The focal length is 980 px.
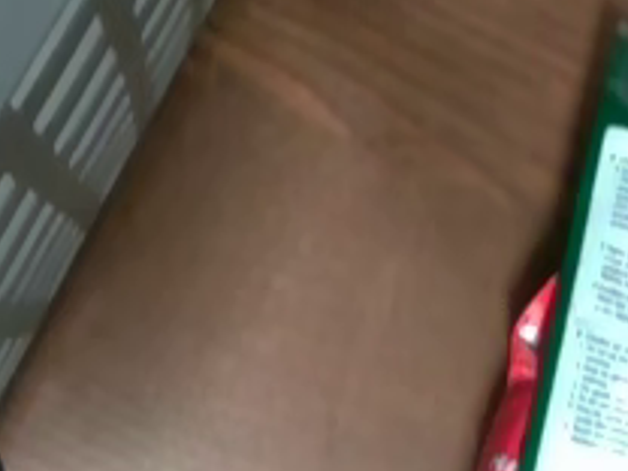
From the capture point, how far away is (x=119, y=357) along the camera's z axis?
0.383 m

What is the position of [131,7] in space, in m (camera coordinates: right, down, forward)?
(-0.044, -0.056, 0.245)

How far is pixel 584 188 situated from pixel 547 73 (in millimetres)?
66

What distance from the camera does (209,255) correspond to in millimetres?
388

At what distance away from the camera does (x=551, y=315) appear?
357 mm

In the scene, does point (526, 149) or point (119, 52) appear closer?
point (119, 52)

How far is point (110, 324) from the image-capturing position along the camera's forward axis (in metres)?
0.384

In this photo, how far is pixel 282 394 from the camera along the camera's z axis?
383mm

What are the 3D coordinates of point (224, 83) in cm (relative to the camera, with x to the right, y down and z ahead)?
(-3.4, -6.1, 39.7)

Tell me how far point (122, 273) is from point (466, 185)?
5.44 inches

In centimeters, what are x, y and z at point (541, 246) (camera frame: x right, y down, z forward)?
(9.3, 0.4, 39.3)

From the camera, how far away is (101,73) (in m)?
0.249

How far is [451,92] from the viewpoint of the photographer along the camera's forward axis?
1.310 feet

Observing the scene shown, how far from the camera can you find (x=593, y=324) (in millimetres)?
344

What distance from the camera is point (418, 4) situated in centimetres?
40.3

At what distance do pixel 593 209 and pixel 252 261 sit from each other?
13.2 cm

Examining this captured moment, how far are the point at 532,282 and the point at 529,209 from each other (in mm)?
30

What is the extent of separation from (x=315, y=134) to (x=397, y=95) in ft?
0.122

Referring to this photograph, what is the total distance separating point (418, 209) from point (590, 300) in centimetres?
8.1

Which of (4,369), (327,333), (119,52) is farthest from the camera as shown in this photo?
(327,333)

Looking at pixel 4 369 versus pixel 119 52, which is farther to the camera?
pixel 4 369

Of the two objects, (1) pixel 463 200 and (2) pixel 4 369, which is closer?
(2) pixel 4 369

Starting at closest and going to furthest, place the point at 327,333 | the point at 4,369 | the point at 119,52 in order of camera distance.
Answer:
the point at 119,52 → the point at 4,369 → the point at 327,333
